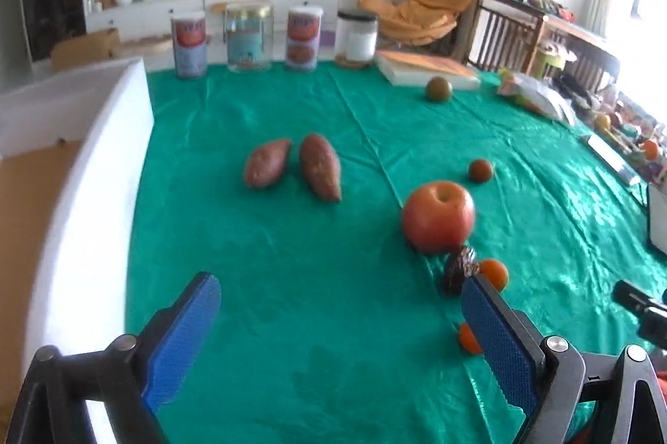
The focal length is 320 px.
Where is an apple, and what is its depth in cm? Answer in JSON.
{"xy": [439, 215], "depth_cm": 25.5}
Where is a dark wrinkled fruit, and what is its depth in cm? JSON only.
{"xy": [459, 266], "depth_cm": 23.1}
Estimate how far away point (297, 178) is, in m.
0.346
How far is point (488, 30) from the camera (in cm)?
205.2
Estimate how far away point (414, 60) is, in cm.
62.2
